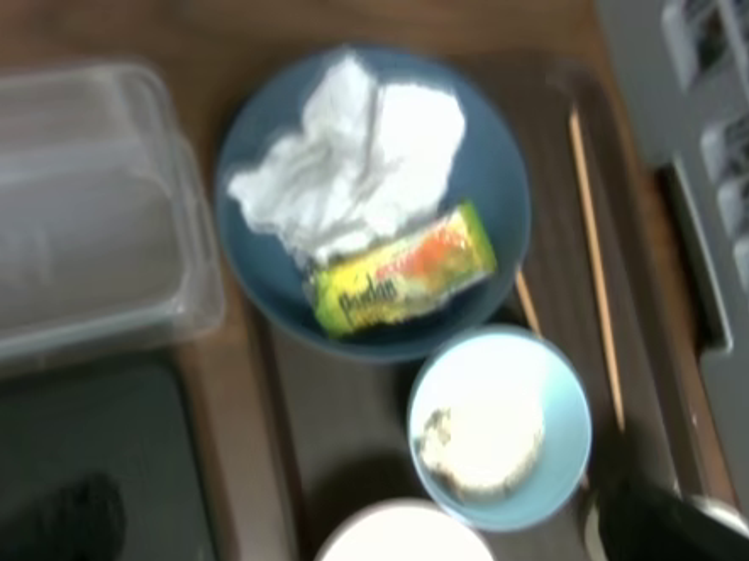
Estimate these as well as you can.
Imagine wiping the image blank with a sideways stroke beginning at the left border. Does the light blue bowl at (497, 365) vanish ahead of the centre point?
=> No.
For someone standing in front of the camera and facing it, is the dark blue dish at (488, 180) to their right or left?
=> Left.
